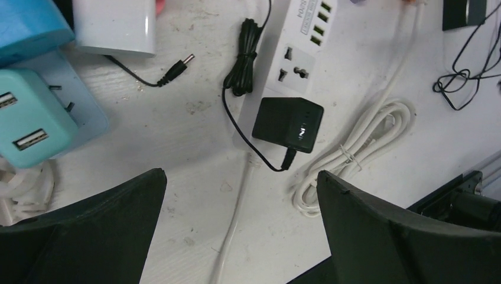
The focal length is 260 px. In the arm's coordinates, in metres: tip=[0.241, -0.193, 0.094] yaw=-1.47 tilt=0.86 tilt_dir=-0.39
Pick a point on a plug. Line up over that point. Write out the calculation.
Plug: at (289, 115)
Spot straight below the gripper: (196, 150)
Offset right in the image ≈ 0.042 m
Offset up in the image ≈ 0.033 m
Image right, in the arm's axes = (cos(yaw), sin(yaw)) = (cos(-1.47), sin(-1.47)) = (0.101, -0.995)
Image up, in the arm's axes = (-sin(yaw), cos(yaw)) = (0.995, 0.101)
Move = offset right · image right + offset up · image up = 0.042 · (0.101, -0.995) + 0.033 · (0.995, 0.101) = (0.037, -0.038) m
Goal = tip + move = (0.241, -0.193) + (0.037, -0.038) = (0.278, -0.231) m
Length of the move = √(0.037² + (-0.038)²) = 0.053 m
Already lined up (within 0.02 m)? 0.053 ≥ 0.02, so no
